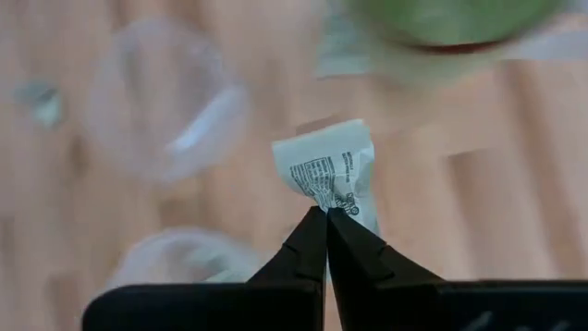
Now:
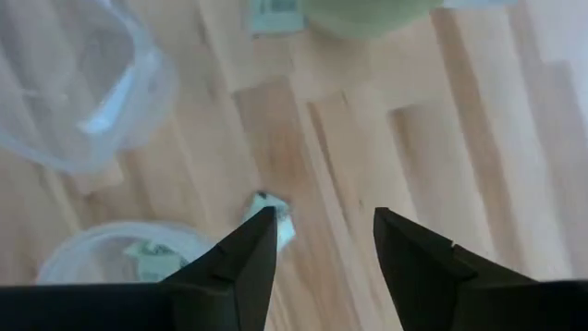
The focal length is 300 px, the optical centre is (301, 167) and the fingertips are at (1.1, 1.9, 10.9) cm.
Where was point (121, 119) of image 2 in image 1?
[203, 141]
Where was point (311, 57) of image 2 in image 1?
[373, 99]
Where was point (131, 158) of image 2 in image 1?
[206, 175]
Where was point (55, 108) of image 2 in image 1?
[152, 128]
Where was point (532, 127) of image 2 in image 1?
out of view
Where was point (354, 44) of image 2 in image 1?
[417, 90]
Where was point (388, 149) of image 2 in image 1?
[442, 192]
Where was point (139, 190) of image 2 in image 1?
[209, 204]
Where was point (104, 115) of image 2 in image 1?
[189, 136]
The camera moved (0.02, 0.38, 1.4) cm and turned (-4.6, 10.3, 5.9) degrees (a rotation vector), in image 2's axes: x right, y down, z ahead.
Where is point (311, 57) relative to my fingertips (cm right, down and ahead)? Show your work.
Same point in image 1: (373, 99)
Lens distortion: small
With the camera's turn undone = (373, 99) rotated by (4.6, -10.3, -5.9) degrees = (310, 71)
Disparity in y = 71 - 57 = 14 px
Pixels from centre = 71 - 167 = -96 px
Depth = (focal length * move down - pixels from centre * move ahead) / disparity = (300 * 0.38 - (-96) * 1.4) / 14 = (114 - (-134.4)) / 14 = 248.4 / 14 = 17.7 cm
Right of the camera = (x - centre x) * depth / focal length = (311 - 301) * 17.7 / 300 = 0.6 cm
Down from the camera = (y - centre y) * depth / focal length = (57 - 167) * 17.7 / 300 = -6.5 cm
From the fingertips = (right, down, depth) - fingertips = (0.6, -6.5, 17.7) - (1.1, 1.9, 10.9) = (-0.5, -8.4, 6.8) cm
Between the fingers? no
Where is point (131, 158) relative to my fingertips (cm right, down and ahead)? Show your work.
Same point in image 1: (206, 175)
Lens distortion: small, but the point shifts too little to triangulate reliably
Depth ~ 19.3 cm
Right of the camera = (x - centre x) * depth / focal length = (131 - 301) * 19.3 / 300 = -10.9 cm
Down from the camera = (y - centre y) * depth / focal length = (158 - 167) * 19.3 / 300 = -0.6 cm
From the fingertips = (right, down, depth) - fingertips = (-10.9, -0.6, 19.3) - (1.1, 1.9, 10.9) = (-12.0, -2.5, 8.4) cm
Between the fingers? no
